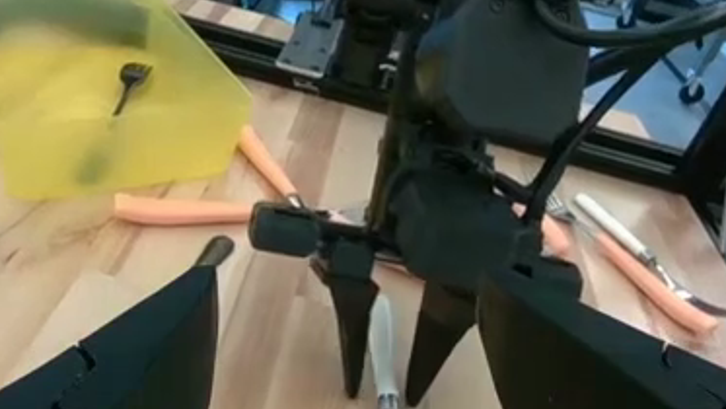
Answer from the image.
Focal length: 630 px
Q: Taking depth into account, what's the distance between the spot at (x=431, y=330) and the spot at (x=701, y=143), in centimetres? Digits only.
A: 45.7
Q: In this picture, how far from the camera is the spot at (x=557, y=361), in centimetres? Digits only.
A: 8.4
Q: Taking depth into account, what's the distance between the spot at (x=557, y=361) and the spot at (x=684, y=330), in centimetres? Digits only.
A: 47.3
Q: Are the camera and the spot at (x=684, y=330) separated by more than 20 cm? (yes/no)
A: yes
Q: Depth reading at the spot at (x=701, y=143), in centimetres? Digits only.
A: 66.2
Q: Does the camera see the spot at (x=536, y=310) at a greater distance than the spot at (x=164, y=185)? (yes/no)
A: no
Q: How far into the scene is the spot at (x=324, y=86), counting from the camera, in centimetres? Digits only.
A: 64.7
Q: Give the depth of the spot at (x=431, y=330) relative to the camera. [centimetres] Digits only.
A: 34.0
